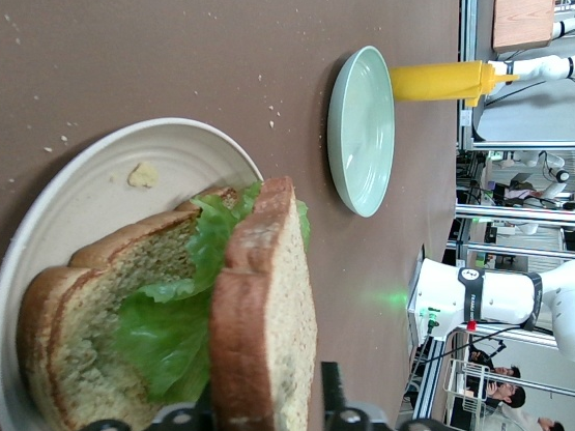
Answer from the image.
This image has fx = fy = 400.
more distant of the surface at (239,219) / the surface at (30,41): the surface at (239,219)
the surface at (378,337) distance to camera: 68.4 centimeters
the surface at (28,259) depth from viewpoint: 16.7 centimeters
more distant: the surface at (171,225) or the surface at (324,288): the surface at (324,288)
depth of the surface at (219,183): 27.0 centimeters
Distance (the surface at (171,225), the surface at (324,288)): 27.6 centimeters
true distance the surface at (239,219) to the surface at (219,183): 3.6 centimeters
